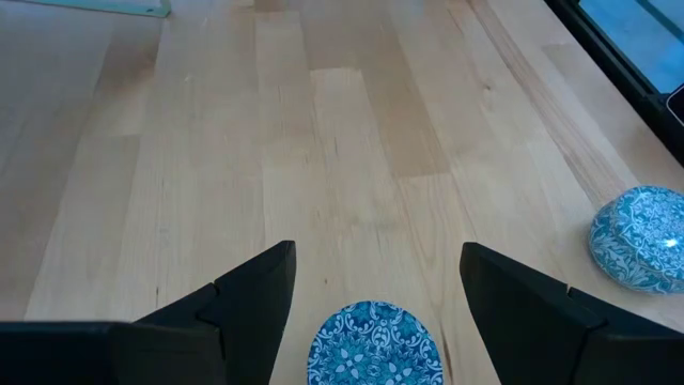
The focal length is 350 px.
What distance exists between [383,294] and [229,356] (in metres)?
0.164

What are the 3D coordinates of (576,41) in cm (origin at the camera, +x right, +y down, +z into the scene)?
(25.4, -17.0, 37.6)

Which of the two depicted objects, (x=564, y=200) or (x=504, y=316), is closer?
(x=504, y=316)

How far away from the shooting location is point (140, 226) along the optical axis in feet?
0.775

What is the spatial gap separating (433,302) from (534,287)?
14.9 centimetres

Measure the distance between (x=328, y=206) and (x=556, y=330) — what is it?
0.192 meters

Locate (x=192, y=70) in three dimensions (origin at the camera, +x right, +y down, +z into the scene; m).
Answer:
(-0.142, -0.118, 0.322)

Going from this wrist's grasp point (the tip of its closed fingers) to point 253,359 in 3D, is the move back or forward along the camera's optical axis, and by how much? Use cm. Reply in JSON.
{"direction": "back", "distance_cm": 3.6}

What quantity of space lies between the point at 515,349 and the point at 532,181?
0.220 metres

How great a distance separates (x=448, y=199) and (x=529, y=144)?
3.69 inches

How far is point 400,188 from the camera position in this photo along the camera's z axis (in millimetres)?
258

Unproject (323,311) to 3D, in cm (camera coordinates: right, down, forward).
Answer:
(-1.3, 7.0, 21.0)

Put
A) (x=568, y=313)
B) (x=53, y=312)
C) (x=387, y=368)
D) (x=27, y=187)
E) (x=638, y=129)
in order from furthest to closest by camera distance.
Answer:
(x=638, y=129) → (x=27, y=187) → (x=53, y=312) → (x=387, y=368) → (x=568, y=313)

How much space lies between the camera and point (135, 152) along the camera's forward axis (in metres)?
0.269

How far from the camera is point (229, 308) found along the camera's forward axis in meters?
0.064

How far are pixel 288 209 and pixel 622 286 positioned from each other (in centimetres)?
22.9

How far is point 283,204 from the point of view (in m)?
0.249

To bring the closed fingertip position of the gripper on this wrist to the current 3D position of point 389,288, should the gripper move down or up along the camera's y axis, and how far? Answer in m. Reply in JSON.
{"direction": "down", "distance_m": 0.039}

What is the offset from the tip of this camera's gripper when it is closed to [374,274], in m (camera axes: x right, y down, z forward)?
(0.009, 0.031, 0.114)

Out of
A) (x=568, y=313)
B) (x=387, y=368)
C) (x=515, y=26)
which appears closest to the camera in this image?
(x=568, y=313)

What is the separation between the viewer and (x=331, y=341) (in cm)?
16.5

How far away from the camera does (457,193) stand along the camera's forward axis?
0.846 feet

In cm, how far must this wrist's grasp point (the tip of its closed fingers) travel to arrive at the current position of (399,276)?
12.1

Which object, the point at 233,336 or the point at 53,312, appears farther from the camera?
the point at 53,312

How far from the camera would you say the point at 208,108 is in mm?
296

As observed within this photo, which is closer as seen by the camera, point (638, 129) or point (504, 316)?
point (504, 316)

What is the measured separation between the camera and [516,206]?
9.97 inches
